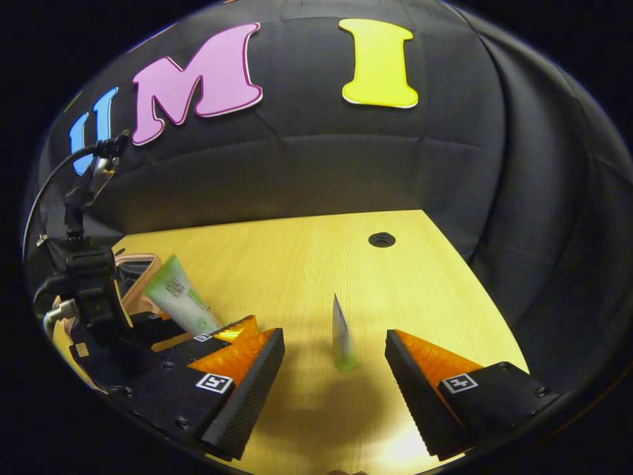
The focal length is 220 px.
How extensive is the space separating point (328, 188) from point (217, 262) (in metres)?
0.302

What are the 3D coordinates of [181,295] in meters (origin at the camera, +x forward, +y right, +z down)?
(0.167, -0.130, 0.061)

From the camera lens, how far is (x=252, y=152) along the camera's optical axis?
40.5 centimetres

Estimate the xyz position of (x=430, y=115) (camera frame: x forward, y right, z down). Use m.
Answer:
(0.334, 0.236, -0.299)

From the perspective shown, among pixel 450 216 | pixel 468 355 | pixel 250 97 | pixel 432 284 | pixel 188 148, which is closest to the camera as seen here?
pixel 468 355

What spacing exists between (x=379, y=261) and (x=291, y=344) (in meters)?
0.205

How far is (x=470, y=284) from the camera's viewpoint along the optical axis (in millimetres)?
250

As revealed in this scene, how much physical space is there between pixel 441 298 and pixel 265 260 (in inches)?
12.08

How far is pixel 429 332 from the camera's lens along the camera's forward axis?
0.661 feet

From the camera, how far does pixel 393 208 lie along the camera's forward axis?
0.496 meters

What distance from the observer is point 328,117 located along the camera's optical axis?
35.6 cm

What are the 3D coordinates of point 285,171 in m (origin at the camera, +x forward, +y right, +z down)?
(0.440, -0.068, -0.162)

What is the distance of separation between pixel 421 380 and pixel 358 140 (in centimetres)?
44.2

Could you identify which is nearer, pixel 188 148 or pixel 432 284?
pixel 432 284

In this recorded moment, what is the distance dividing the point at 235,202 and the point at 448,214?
55.0 centimetres

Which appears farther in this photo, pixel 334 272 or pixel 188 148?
pixel 188 148

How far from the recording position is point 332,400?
0.149 metres

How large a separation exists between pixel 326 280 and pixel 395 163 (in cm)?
31.8

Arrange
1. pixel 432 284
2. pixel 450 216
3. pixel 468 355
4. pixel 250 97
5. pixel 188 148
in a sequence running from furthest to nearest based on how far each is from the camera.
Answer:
pixel 450 216 → pixel 188 148 → pixel 250 97 → pixel 432 284 → pixel 468 355

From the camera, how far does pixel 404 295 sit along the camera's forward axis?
264mm

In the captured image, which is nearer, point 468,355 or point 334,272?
point 468,355

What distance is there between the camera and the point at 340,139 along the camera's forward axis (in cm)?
38.8

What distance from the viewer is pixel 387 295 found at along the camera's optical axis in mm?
271
